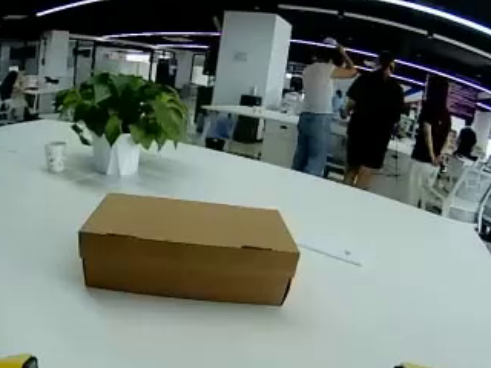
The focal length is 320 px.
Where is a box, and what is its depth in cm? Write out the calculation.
Position in the image: (164, 247)
Endpoints: (78, 238), (296, 260)
Span in pixels = sqrt((296 - 78)^2 + (260 - 238)^2) = 219 px
True span ≈ 29.3 cm
Depth = focal length * true span / span in pixels = 320 * 29.3 / 219 = 42.8 cm
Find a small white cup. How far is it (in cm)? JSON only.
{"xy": [52, 149], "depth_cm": 86.1}
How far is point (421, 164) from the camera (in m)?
2.40
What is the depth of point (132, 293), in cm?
44.2
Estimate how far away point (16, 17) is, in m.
4.76
